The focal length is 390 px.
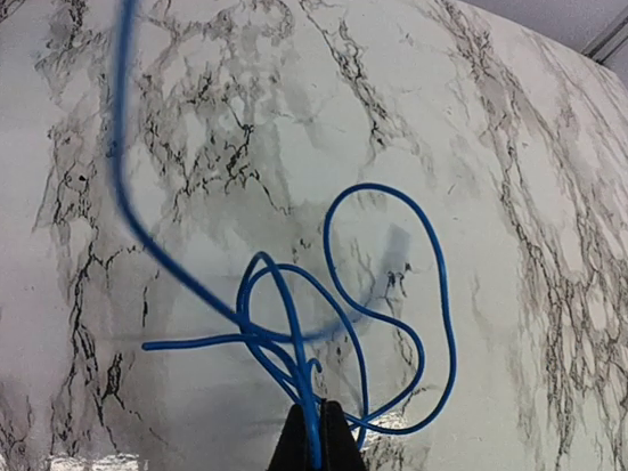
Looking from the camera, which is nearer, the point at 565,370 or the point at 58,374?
the point at 58,374

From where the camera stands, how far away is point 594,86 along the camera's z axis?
0.351 metres

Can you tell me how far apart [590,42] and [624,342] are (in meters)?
0.503

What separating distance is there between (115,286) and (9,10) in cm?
18.0

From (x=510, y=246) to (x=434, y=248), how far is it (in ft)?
0.171

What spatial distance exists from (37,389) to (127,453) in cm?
3.6

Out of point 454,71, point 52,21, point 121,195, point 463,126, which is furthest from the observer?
point 454,71

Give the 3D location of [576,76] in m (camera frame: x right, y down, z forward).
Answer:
(0.287, -0.169, 0.338)

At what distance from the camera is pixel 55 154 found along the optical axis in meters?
0.133

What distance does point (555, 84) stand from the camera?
303mm

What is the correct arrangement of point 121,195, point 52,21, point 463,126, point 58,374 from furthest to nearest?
point 463,126 > point 52,21 > point 121,195 > point 58,374

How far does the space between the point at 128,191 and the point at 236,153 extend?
4.8cm

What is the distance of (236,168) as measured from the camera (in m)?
0.158

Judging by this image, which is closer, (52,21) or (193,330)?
(193,330)

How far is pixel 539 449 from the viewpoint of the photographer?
15.0cm

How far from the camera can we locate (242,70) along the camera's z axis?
0.181m

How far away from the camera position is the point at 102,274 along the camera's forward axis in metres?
0.123

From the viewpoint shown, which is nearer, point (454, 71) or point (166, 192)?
point (166, 192)

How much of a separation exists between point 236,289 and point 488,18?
343mm

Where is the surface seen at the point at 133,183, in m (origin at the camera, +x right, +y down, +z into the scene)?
(-0.070, -0.020, 0.141)

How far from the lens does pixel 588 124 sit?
297 millimetres

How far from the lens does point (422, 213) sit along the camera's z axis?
180 mm

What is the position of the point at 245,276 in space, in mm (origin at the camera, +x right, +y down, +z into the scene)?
(-25, 15, 141)
